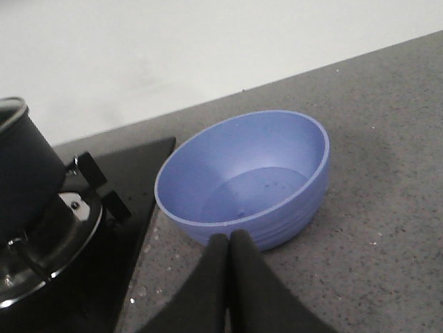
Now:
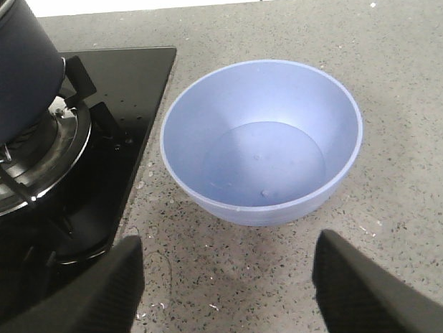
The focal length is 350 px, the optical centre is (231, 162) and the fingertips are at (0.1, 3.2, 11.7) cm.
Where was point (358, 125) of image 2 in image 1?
[324, 140]
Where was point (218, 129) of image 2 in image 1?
[212, 183]
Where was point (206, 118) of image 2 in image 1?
[198, 174]
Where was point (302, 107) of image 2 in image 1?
[282, 147]
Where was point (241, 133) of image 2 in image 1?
[233, 182]
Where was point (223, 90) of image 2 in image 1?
[210, 147]
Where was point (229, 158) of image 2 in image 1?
[223, 204]
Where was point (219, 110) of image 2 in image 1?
[210, 166]
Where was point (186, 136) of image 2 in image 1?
[182, 191]
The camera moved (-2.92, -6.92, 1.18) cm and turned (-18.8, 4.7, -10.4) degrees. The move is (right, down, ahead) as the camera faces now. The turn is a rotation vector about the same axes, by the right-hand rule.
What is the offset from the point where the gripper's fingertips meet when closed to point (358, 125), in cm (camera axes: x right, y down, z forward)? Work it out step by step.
Same point in image 1: (324, 140)
Lens distortion: small
With the camera's turn undone = (324, 140) rotated by (18.8, -4.7, 10.4) degrees = (312, 36)
Parallax in y = 36 − 125 = -89 px
Pixels from centre = 36 − 162 = -126 px
Depth = (focal length × move down − pixels from centre × move ahead) / parallax = (350 × (-6.92) − (-126) × 1.18) / (-89) = (-2422 − (-148.68)) / (-89) = -2273.32 / (-89) = 25.5 cm
Right of the camera = (x − centre x) × depth / focal length = (358 − 231) × 25.5 / 350 = 9.3 cm
Down from the camera = (y − centre y) × depth / focal length = (125 − 162) × 25.5 / 350 = -2.7 cm
Offset = (right, down, depth) − fingertips = (9.3, -2.7, 25.5) − (0.1, 3.2, 11.7) = (9.2, -5.9, 13.8) cm
Between the fingers? no
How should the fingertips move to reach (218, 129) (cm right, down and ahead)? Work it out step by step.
Same point in image 1: (212, 183)
Lens distortion: small
With the camera's turn undone = (212, 183) rotated by (18.8, -4.7, 10.4) degrees = (189, 59)
Parallax in y = 59 − 129 = -70 px
Pixels from centre = 59 − 162 = -103 px
Depth = (focal length × move down − pixels from centre × move ahead) / parallax = (350 × (-6.92) − (-103) × 1.18) / (-70) = (-2422 − (-121.54)) / (-70) = -2300.46 / (-70) = 32.9 cm
Right of the camera = (x − centre x) × depth / focal length = (218 − 231) × 32.9 / 350 = -1.2 cm
Down from the camera = (y − centre y) × depth / focal length = (129 − 162) × 32.9 / 350 = -3.1 cm
Offset = (right, down, depth) − fingertips = (-1.2, -3.1, 32.9) − (0.1, 3.2, 11.7) = (-1.3, -6.3, 21.2) cm
Between the fingers? no
